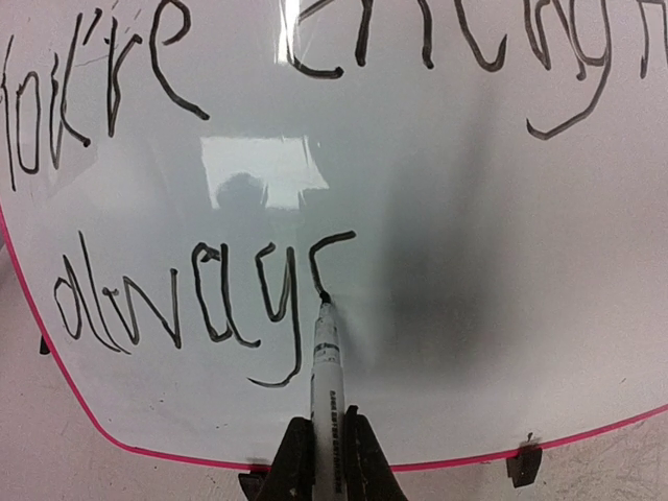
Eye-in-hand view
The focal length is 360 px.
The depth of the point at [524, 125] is 0.105 m.
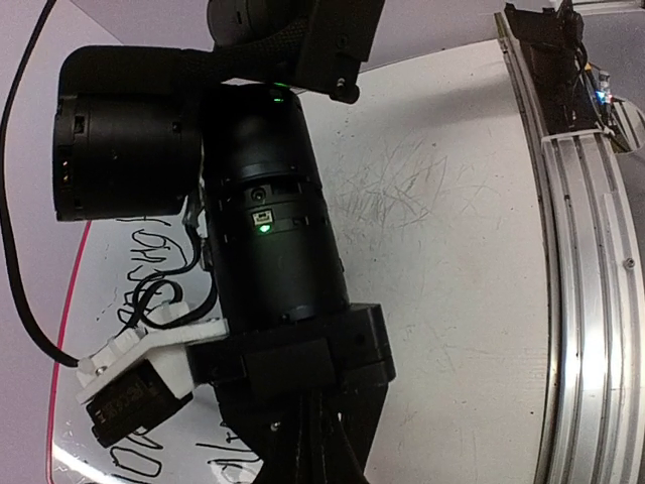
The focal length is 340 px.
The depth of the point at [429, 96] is 0.496 m.
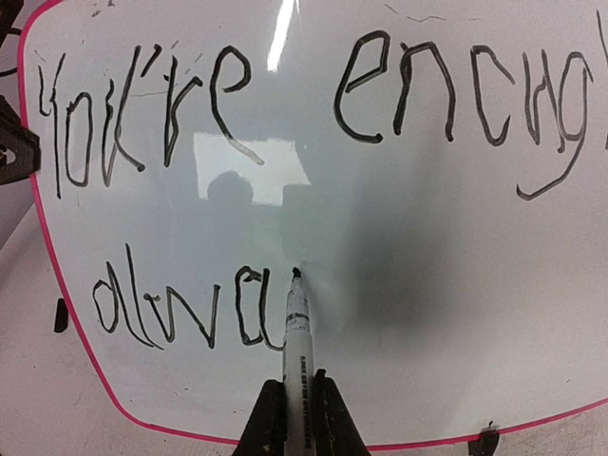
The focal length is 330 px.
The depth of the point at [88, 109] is 0.133 m.
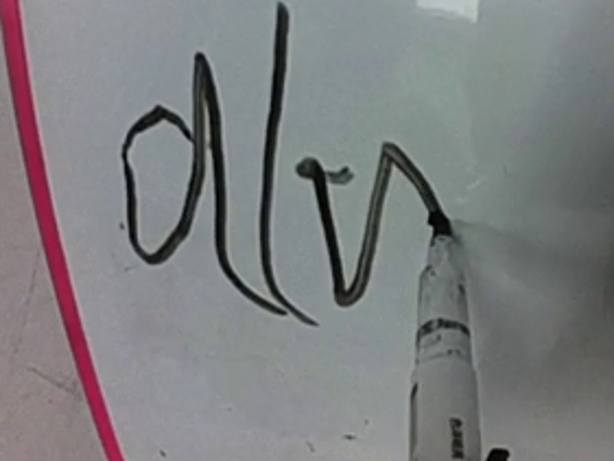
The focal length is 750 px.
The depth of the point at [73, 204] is 0.169 m.
